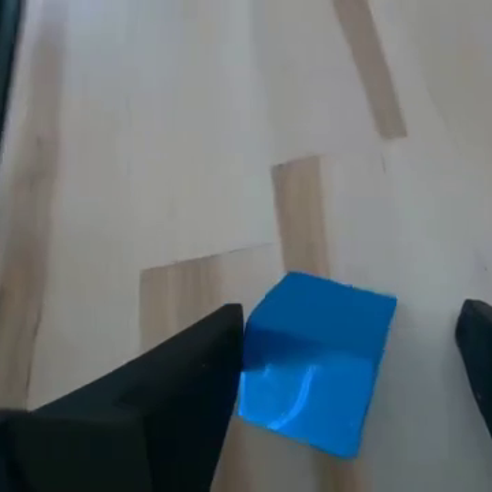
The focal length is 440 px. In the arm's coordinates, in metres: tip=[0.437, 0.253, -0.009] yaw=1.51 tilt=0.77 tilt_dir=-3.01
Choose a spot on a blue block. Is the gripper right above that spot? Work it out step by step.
Blue block: pixel (319, 321)
Spot straight below the gripper: (354, 323)
Offset right in the picture ≈ -0.006 m
Offset up in the picture ≈ -0.003 m
Picture right, in the arm's axes = (cos(yaw), sin(yaw)) = (cos(1.51), sin(1.51)) = (0.061, 0.998)
Picture up, in the arm's axes = (-sin(yaw), cos(yaw)) = (-0.998, 0.061)
Move = offset right × picture right + offset up × picture up = -0.006 × (0.061, 0.998) + (-0.003) × (-0.998, 0.061) = (0.003, -0.006) m
Goal = tip + move = (0.437, 0.253) + (0.003, -0.006) = (0.440, 0.247) m
Distance to move = √(0.003² + (-0.006)²) = 0.007 m
Lined up (within 0.02 m)? 0.007 < 0.02, so yes
